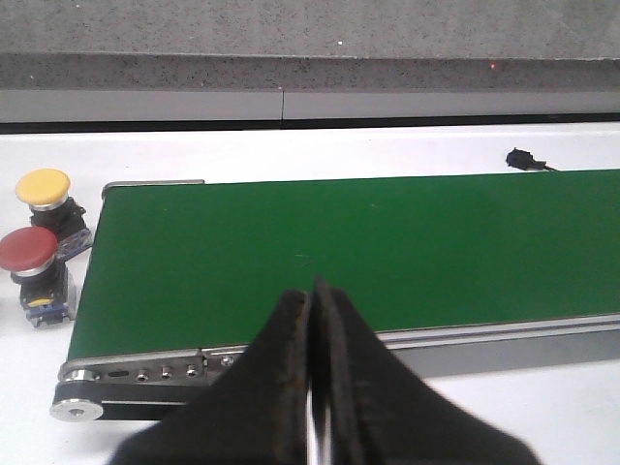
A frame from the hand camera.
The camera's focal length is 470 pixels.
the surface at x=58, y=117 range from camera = 20.6 inches.
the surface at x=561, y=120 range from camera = 24.9 inches.
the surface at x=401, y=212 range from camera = 15.2 inches.
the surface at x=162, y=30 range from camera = 20.1 inches.
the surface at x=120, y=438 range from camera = 12.4 inches.
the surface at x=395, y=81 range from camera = 21.3 inches.
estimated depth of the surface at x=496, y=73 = 21.7 inches.
